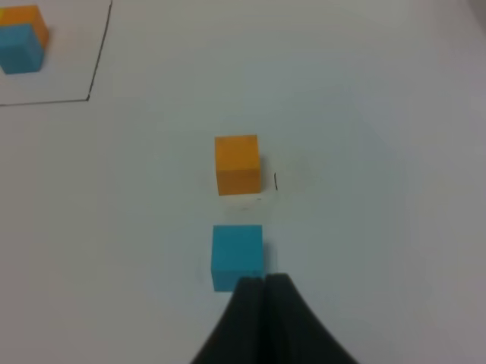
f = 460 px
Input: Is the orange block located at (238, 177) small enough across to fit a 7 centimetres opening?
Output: Yep.
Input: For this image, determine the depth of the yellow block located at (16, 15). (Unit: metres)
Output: About 0.524 metres.
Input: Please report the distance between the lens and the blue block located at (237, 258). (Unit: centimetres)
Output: About 35.6 centimetres.
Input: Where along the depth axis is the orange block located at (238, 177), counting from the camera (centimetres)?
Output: About 41.2 centimetres.
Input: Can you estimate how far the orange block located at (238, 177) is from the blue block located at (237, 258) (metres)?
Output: About 0.085 metres.
